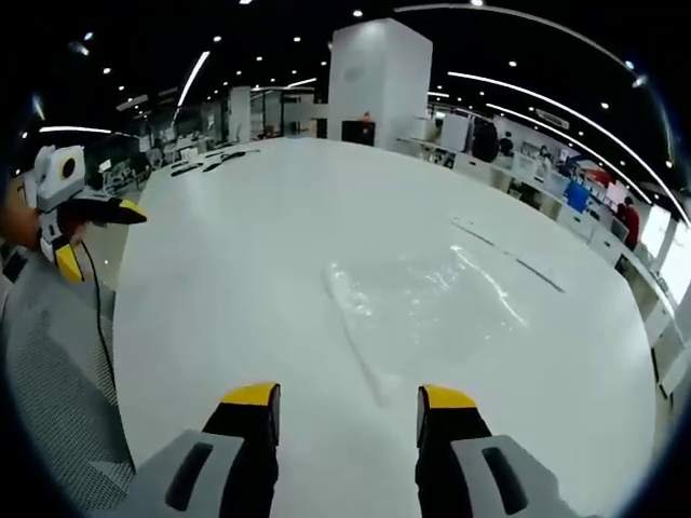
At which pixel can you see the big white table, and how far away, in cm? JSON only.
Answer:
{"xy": [270, 228], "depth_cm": 34.7}

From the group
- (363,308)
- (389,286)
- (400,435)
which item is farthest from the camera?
(389,286)

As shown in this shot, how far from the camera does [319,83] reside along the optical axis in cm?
257.4

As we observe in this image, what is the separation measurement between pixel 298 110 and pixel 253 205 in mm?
6601

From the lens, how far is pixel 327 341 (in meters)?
0.197

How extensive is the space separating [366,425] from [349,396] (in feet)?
0.090

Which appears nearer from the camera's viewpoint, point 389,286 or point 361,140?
point 389,286

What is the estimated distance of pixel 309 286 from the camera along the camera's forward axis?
250 millimetres

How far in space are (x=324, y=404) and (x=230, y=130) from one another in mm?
6661

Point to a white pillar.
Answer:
[378, 77]

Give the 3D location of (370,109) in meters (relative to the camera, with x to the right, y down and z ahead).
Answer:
(0.287, -2.028, 2.198)

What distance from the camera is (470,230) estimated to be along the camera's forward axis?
1.299 ft

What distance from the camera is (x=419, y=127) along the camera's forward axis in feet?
6.843

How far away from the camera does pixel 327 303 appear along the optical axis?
0.233 m

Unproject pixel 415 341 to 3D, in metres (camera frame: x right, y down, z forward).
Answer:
(0.064, 0.060, 0.202)

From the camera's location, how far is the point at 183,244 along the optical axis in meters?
0.304

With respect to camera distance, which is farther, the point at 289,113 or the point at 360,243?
the point at 289,113

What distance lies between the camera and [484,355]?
188 millimetres

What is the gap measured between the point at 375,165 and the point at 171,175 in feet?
2.993
